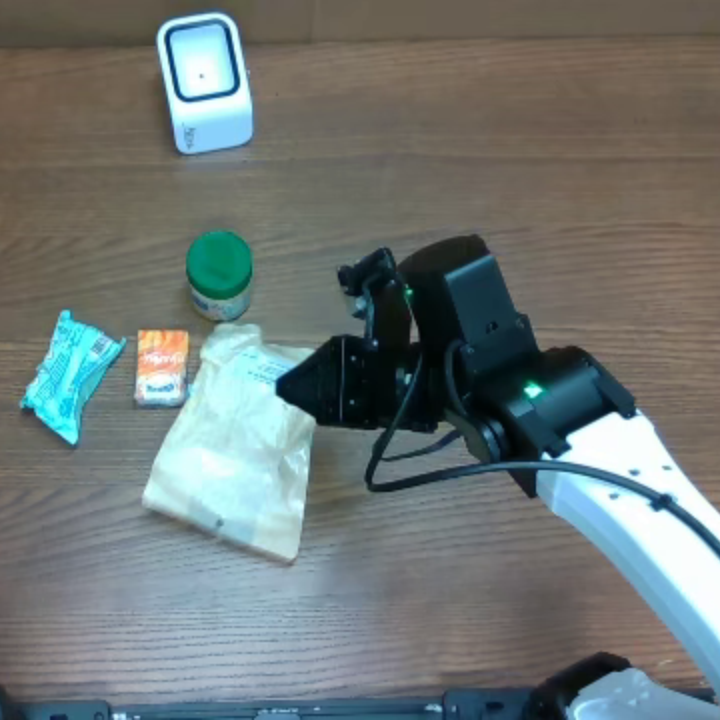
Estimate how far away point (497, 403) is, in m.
0.536
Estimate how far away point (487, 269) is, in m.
0.564
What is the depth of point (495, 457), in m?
0.542
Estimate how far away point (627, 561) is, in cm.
49.5
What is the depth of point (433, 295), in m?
0.585
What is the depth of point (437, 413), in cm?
63.2
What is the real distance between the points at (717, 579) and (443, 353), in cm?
23.1
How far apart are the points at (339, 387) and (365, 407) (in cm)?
3.1
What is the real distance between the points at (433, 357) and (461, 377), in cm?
2.9
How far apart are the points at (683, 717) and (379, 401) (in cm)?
27.6
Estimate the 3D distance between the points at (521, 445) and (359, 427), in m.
0.152
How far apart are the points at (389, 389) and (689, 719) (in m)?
0.278
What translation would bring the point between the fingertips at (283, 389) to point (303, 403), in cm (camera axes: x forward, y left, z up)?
-2.7, -1.4, -1.0
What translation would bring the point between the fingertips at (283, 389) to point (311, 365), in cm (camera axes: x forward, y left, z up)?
-3.5, -2.0, 2.0
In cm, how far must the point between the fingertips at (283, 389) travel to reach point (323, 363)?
6.2
